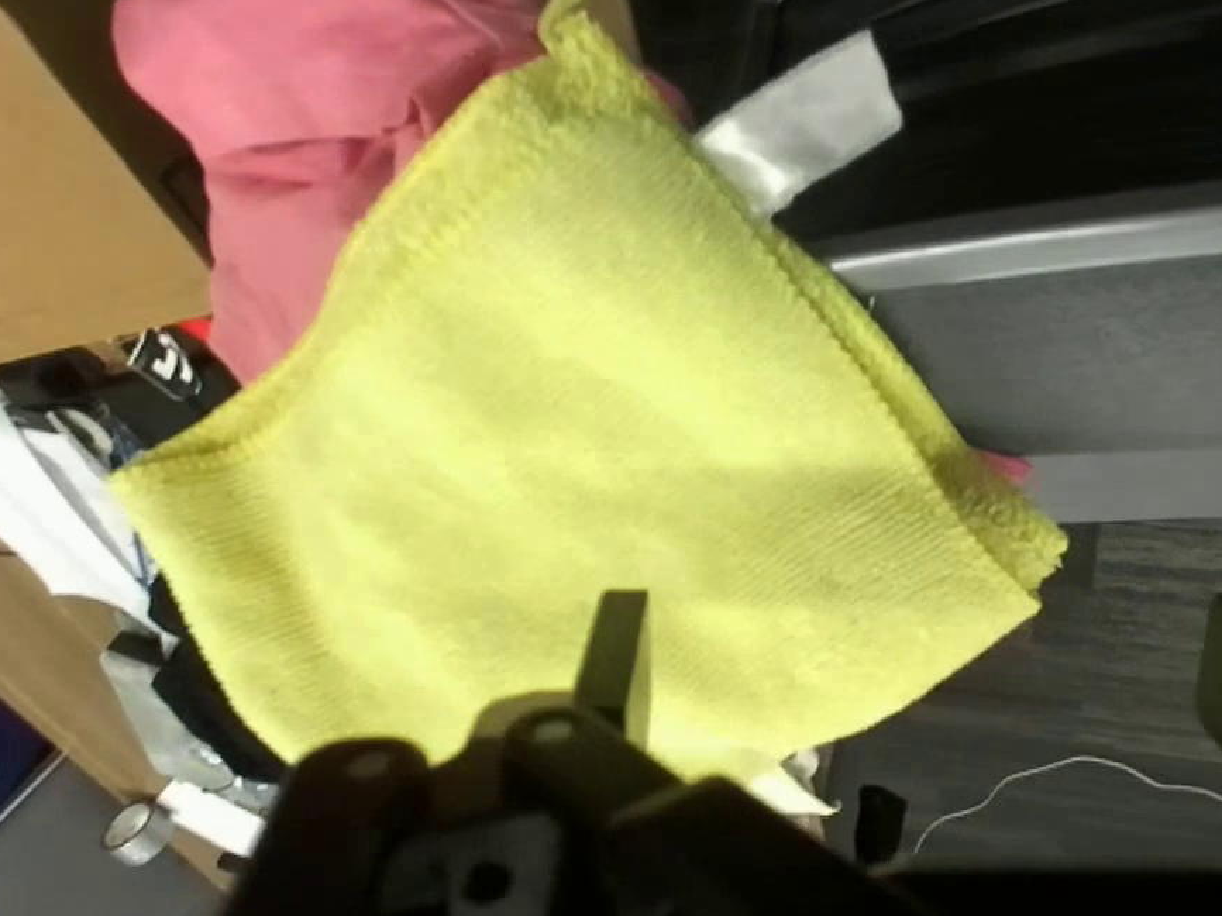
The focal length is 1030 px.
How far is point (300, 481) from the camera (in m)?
0.209
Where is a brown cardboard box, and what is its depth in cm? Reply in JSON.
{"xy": [13, 252], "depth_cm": 37.2}
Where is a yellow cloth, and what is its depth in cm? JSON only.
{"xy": [589, 405], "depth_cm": 18.9}
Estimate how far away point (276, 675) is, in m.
0.211
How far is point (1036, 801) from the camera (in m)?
2.349
